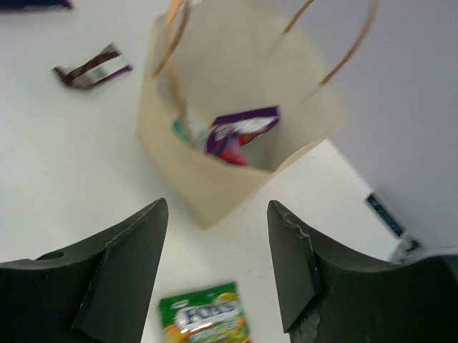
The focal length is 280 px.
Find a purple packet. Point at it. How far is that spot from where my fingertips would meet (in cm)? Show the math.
Where the fingertips would meet: pixel (217, 207), depth ≈ 14.9 cm
Purple packet: pixel (109, 63), depth ≈ 50.4 cm
Forward = object depth − fingertip depth = 50.4 − 14.9 = 35.5 cm
Right of the fingertips ≈ -21.1 cm
Down from the fingertips ≈ -22.0 cm
Total distance = √(forward² + right² + down²) = √(35.5² + (-21.1)² + (-22.0)²) = 46.8 cm
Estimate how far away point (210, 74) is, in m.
0.423
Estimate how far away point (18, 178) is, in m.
0.417
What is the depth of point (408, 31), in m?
0.405
